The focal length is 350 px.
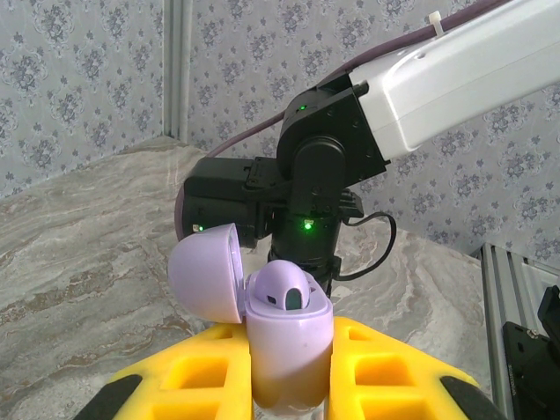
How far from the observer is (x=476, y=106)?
8.25 inches

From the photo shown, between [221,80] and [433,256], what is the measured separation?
1.832 ft

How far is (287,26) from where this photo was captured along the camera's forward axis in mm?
645

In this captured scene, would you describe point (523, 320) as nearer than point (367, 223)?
Yes

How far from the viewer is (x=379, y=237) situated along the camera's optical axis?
61.4 centimetres

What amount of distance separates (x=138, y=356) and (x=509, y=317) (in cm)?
50.9

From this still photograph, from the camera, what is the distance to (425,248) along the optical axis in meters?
0.611

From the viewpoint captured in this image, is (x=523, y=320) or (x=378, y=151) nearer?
(x=378, y=151)

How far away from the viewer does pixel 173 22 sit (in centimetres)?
70.8

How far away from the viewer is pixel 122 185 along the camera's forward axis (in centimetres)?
59.9

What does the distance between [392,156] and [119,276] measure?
366 millimetres

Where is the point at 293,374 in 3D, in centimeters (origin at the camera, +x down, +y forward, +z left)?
(3.4, 7.0, -0.3)

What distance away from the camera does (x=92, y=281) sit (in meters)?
0.421

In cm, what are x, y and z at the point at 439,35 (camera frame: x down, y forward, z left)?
(-10.7, 20.9, -9.8)

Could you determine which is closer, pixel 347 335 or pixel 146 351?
pixel 347 335

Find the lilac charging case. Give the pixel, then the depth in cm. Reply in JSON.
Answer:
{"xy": [289, 338], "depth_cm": 6.9}

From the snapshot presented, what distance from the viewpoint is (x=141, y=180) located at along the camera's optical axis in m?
0.624

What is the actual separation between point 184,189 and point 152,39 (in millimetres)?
572
